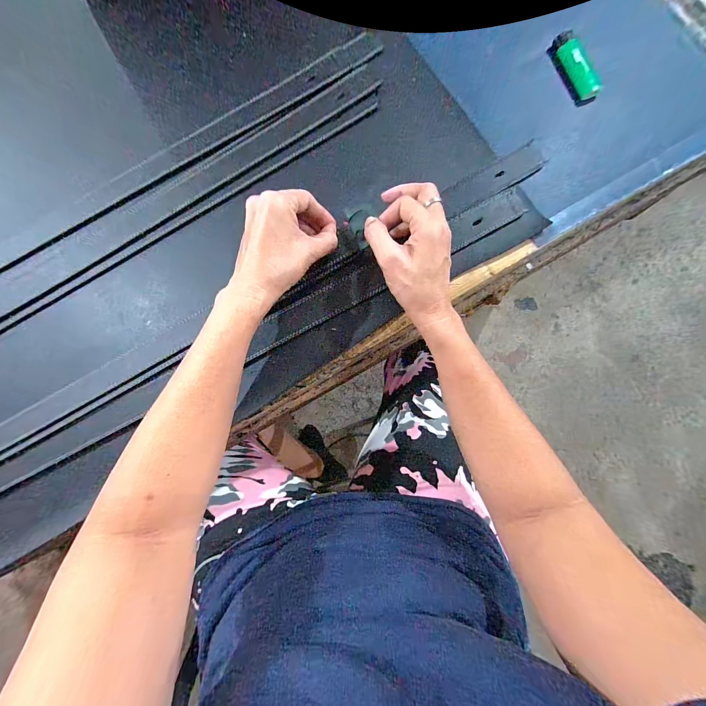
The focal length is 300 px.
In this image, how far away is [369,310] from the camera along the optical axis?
321 mm

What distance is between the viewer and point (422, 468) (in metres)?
0.381

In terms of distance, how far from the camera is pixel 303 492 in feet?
1.374

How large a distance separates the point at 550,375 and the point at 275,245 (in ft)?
3.716

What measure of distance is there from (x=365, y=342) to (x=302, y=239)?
0.387 ft

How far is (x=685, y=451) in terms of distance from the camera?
1.003 m

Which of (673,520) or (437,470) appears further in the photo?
(673,520)

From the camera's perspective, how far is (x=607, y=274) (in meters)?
1.114

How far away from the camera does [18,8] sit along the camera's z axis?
17.37 inches

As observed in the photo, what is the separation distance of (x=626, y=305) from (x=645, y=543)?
818 mm

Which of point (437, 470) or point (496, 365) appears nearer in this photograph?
point (437, 470)

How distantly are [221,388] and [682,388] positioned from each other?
1510 millimetres

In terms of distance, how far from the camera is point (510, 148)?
0.333m

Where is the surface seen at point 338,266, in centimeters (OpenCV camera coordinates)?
(-1.6, -9.2, 32.0)

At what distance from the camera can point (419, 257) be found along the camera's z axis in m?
0.261

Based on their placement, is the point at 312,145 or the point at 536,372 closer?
the point at 312,145

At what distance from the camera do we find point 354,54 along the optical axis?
1.172ft

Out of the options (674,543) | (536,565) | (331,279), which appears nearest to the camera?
(536,565)

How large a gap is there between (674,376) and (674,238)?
0.514 meters

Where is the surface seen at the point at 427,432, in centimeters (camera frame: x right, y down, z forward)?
(10.2, 10.7, 41.1)

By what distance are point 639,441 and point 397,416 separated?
3.603ft

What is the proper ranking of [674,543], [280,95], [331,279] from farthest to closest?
1. [674,543]
2. [280,95]
3. [331,279]

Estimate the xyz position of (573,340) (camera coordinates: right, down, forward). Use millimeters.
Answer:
(797, -45, 1093)
